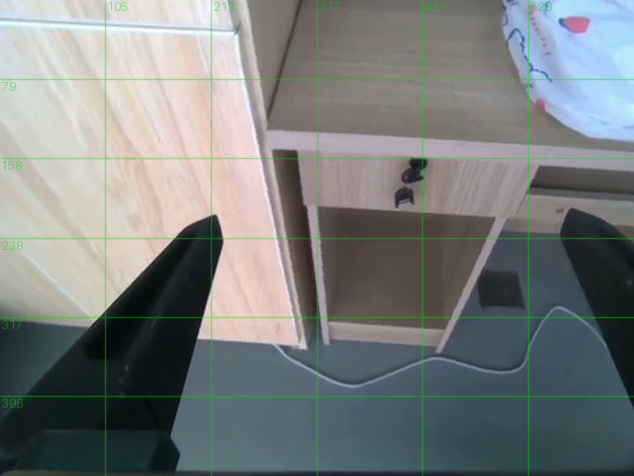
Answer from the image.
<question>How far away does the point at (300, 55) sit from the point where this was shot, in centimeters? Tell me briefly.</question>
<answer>Roughly 57.6 cm.</answer>
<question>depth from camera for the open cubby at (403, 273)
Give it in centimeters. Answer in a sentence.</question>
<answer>The depth is 102.8 cm.</answer>
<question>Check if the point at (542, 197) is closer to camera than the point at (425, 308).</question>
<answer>yes</answer>
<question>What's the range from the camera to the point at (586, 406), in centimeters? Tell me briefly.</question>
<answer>95.4 cm, roughly.</answer>
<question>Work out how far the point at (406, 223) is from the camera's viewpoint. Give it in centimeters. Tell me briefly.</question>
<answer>Roughly 111.4 cm from the viewpoint.</answer>
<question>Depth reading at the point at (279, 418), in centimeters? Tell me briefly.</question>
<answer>About 98.2 cm from the camera.</answer>
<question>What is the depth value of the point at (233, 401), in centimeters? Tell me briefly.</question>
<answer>Approximately 101.0 cm.</answer>
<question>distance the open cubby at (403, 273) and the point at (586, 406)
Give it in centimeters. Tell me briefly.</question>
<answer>About 51.3 cm apart.</answer>
